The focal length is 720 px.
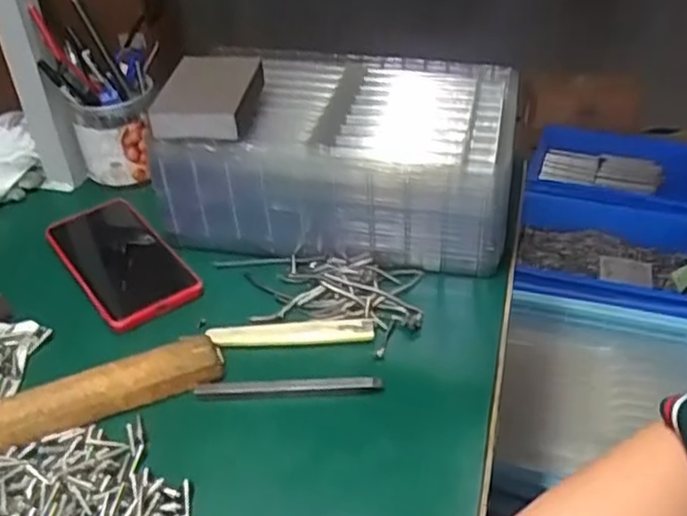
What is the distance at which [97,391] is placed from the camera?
46.3 centimetres

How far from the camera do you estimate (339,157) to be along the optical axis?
0.527m

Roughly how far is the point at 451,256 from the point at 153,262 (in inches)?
12.85

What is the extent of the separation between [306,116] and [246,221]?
96 millimetres

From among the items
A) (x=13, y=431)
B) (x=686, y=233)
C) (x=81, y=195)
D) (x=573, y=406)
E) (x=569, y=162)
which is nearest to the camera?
(x=13, y=431)

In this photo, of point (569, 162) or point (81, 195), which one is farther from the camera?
point (569, 162)

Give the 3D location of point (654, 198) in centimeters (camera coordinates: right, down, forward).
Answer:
(70.6, -13.4, 162.3)

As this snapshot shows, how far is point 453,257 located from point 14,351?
33.0cm

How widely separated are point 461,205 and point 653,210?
1244 mm

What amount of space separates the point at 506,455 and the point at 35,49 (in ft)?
1.964

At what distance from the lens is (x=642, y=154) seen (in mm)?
1848

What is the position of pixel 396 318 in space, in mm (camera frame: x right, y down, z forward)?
(39, 44, 527)

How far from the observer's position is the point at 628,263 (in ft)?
4.959

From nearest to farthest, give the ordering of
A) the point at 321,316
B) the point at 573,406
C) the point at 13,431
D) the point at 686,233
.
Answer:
1. the point at 13,431
2. the point at 321,316
3. the point at 573,406
4. the point at 686,233

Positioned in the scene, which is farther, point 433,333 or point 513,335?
point 513,335

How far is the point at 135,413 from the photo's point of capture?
18.35 inches

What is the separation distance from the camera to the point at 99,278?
740mm

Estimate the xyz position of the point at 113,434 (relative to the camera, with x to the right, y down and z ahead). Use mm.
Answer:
(-146, 112, 454)

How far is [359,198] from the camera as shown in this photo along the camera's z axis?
0.537 metres

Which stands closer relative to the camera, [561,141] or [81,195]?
[81,195]

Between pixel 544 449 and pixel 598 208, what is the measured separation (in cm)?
98.6

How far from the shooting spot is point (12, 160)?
68.7 centimetres

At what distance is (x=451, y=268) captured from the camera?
0.562 m
